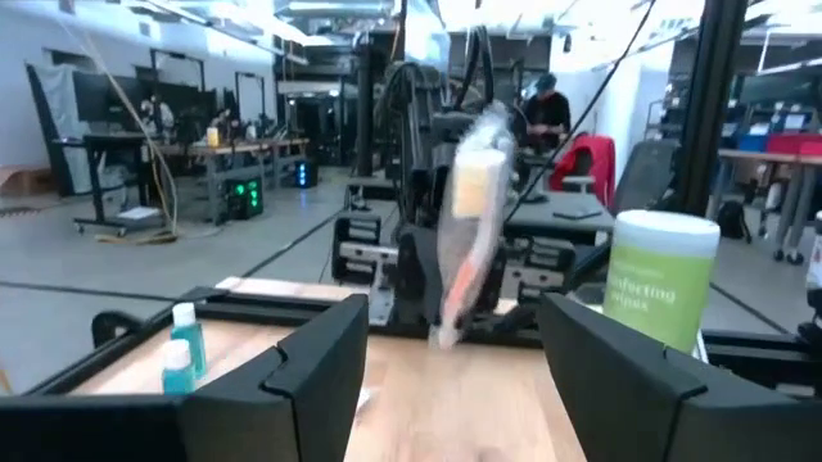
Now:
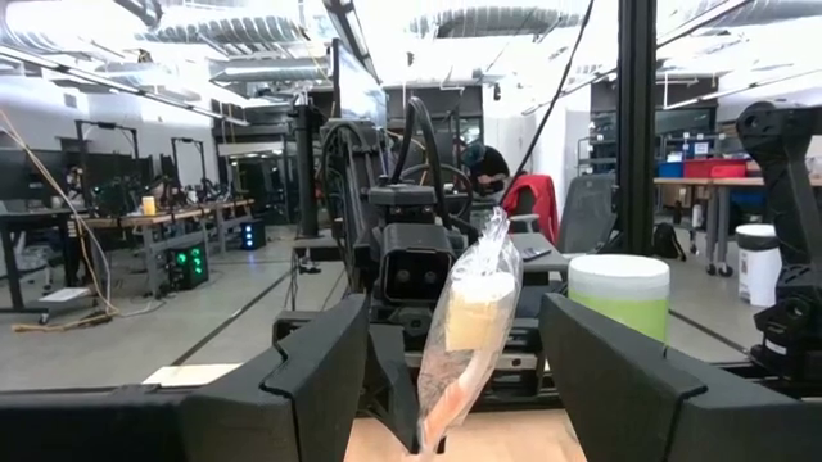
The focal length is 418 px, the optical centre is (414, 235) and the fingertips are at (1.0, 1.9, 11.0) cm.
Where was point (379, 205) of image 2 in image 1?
[439, 131]
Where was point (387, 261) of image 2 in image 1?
[437, 176]
